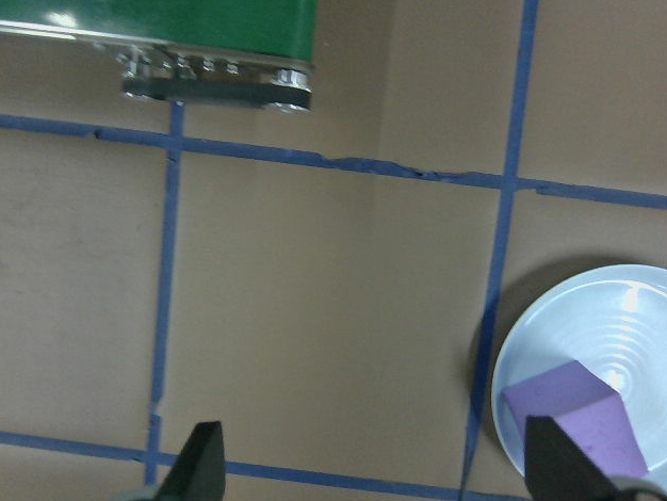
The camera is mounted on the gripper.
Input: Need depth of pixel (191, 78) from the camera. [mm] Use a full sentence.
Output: Pixel (191, 78) lies at roughly 324 millimeters from the camera.
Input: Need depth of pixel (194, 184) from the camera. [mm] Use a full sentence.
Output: Pixel (194, 184) lies at roughly 398 millimeters from the camera.
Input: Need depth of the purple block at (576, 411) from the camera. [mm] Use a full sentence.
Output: The purple block at (576, 411) lies at roughly 351 millimeters from the camera.
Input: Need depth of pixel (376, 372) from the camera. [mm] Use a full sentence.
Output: Pixel (376, 372) lies at roughly 412 millimeters from the camera.
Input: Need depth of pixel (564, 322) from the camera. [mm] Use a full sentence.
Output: Pixel (564, 322) lies at roughly 394 millimeters from the camera.
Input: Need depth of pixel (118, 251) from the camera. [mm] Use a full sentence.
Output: Pixel (118, 251) lies at roughly 408 millimeters from the camera.
